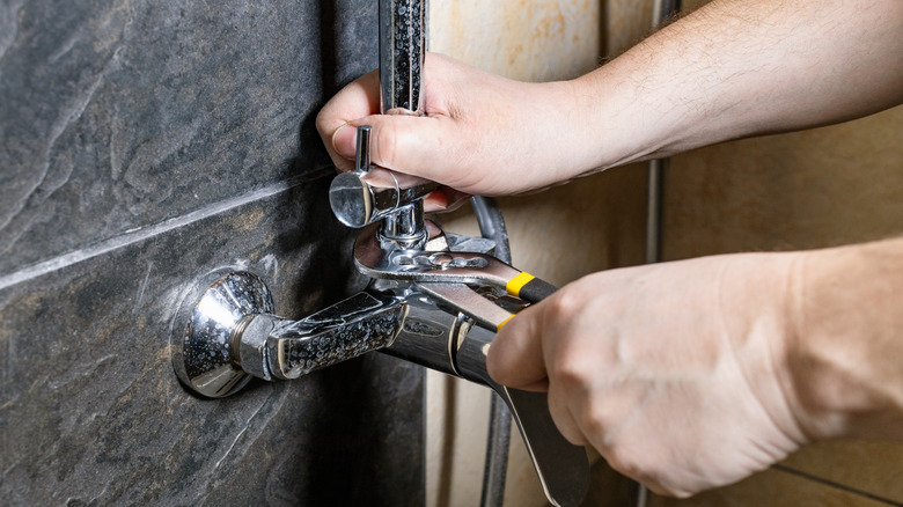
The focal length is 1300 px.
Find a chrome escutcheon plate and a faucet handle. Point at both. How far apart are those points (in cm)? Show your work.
Chrome escutcheon plate: at (215, 330), depth ≈ 63.9 cm
Faucet handle: at (373, 189), depth ≈ 61.6 cm
Difference in the image plane ≈ 10.4 cm
Depth difference = 63.9 - 61.6 = 2.3 cm
Total distance = √(difference in the image plane² + depth difference²) = √(10.4² + 2.3²) = 10.7 cm
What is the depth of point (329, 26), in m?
0.67
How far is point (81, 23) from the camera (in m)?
0.55
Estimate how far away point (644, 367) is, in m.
0.54
